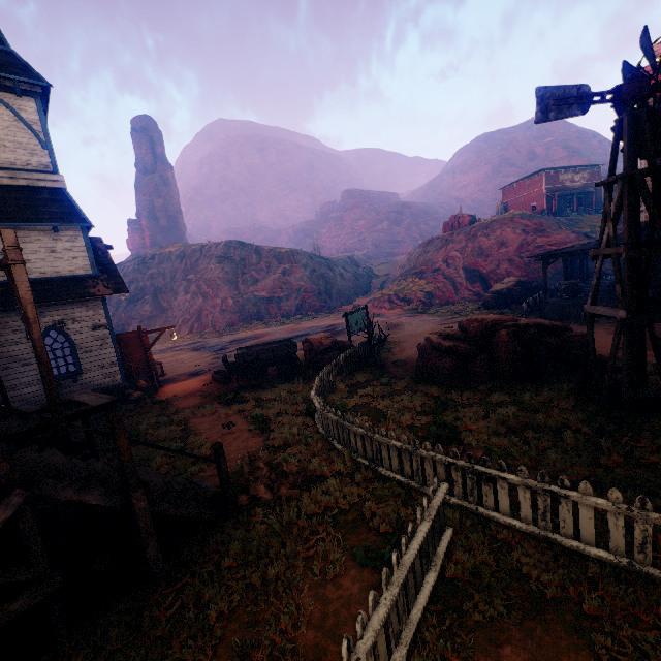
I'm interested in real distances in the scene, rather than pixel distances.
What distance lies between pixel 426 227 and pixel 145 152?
60835 millimetres

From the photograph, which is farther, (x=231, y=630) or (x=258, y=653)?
(x=231, y=630)

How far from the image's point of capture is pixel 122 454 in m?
4.71

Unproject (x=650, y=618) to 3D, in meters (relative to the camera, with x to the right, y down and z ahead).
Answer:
(3.44, 3.10, 3.56)

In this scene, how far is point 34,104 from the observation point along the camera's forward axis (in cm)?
1332

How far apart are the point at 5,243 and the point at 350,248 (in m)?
70.7

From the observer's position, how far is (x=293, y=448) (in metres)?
8.30

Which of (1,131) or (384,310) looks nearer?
(1,131)

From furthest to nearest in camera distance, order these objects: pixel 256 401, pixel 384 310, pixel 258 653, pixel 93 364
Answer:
1. pixel 384 310
2. pixel 93 364
3. pixel 256 401
4. pixel 258 653

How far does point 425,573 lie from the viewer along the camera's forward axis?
4281 millimetres

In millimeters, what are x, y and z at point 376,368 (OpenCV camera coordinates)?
(2006, 1645, 14422)

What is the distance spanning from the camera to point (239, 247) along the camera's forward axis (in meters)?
51.3

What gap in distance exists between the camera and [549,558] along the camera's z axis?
442 centimetres

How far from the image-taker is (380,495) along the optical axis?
6.14 meters

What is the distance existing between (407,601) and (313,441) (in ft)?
14.8

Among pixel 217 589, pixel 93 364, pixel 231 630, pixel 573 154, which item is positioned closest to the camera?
pixel 231 630

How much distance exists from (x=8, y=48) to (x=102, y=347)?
12.3m

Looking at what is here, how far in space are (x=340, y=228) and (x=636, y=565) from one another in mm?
77777

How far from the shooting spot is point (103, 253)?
50.6ft

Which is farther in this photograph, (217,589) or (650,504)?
(217,589)

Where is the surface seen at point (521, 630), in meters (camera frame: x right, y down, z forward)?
(2.10, 3.30, 3.64)

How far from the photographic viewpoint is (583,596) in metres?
3.92

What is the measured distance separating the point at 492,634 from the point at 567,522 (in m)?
1.80
